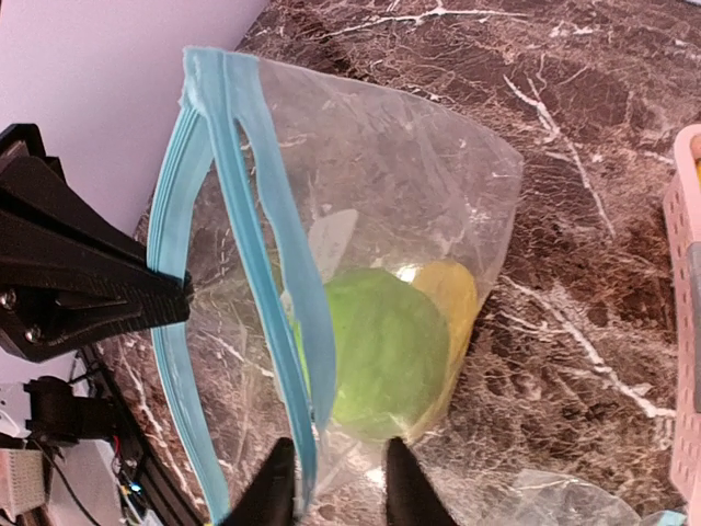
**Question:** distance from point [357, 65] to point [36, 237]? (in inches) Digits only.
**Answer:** 14.9

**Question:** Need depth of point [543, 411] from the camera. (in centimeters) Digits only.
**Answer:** 21.0

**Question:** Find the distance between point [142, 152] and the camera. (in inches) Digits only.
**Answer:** 21.5

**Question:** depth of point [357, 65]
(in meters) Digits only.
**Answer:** 0.379

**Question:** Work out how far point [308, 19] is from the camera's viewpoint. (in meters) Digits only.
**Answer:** 0.460

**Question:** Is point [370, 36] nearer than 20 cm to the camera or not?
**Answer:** No.

